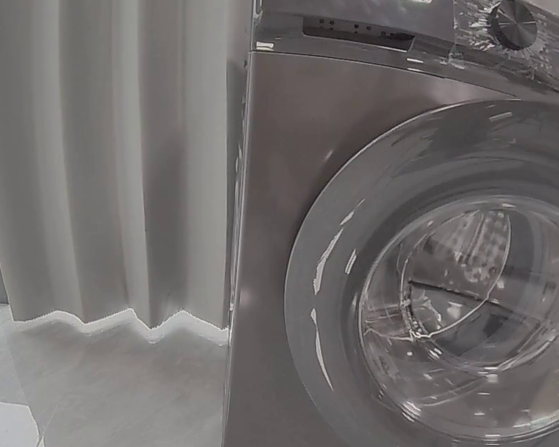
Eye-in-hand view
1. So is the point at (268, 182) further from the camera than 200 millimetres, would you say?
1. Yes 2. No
1. Yes
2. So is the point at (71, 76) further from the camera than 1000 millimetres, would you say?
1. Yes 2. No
2. No
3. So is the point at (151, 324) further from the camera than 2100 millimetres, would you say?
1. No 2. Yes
1. No
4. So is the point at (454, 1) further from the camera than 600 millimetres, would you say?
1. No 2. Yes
1. No
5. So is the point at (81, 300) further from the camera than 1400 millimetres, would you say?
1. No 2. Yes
1. No
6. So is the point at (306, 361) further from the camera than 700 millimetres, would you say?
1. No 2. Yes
1. No
